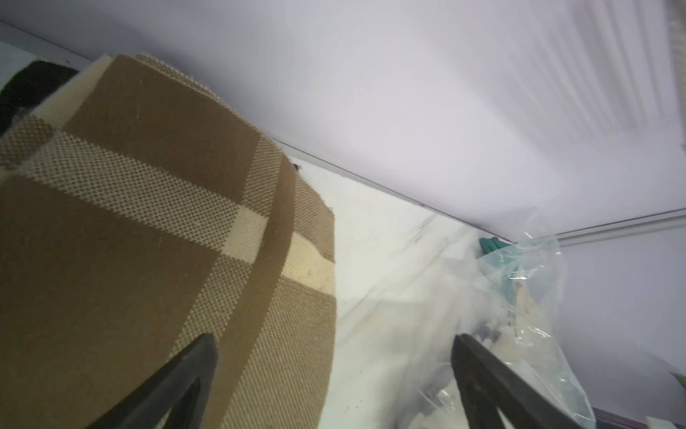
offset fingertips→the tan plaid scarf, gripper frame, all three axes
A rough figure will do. left by 102 millimetres / up by 16 millimetres / forward by 61 millimetres
